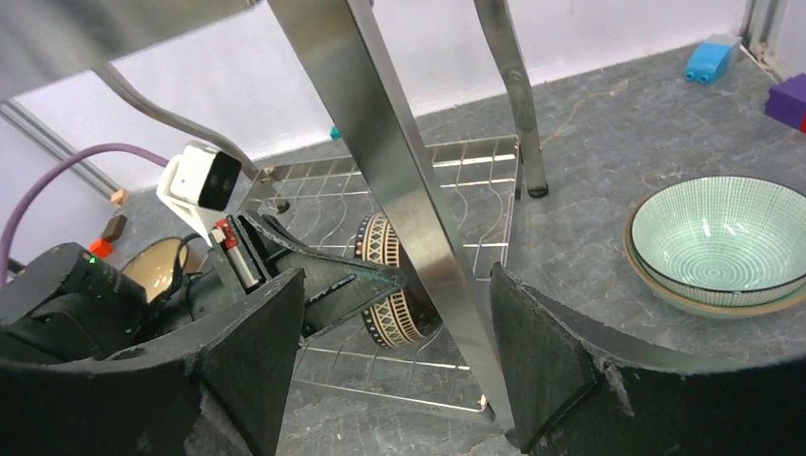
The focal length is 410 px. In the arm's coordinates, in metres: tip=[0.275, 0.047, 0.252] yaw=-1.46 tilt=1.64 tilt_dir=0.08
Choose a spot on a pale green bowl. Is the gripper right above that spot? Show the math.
Pale green bowl: pixel (718, 230)
Going straight down, the gripper lands at: (514, 452)
Gap right in the image ≈ 0.195 m
Gap up in the image ≈ 0.130 m
Image right, in the arm's axes = (cos(yaw), sin(yaw)) = (cos(-1.46), sin(-1.46)) = (0.111, -0.994)
Image up, in the arm's axes = (-sin(yaw), cos(yaw)) = (0.994, 0.111)
Move = gap right × image right + gap up × image up = 0.195 × (0.111, -0.994) + 0.130 × (0.994, 0.111) = (0.151, -0.179) m
Goal = tip + move = (0.275, 0.047) + (0.151, -0.179) = (0.426, -0.132) m
Length of the move = √(0.151² + (-0.179)²) = 0.234 m
Lined up (within 0.02 m)? 0.234 ≥ 0.02, so no
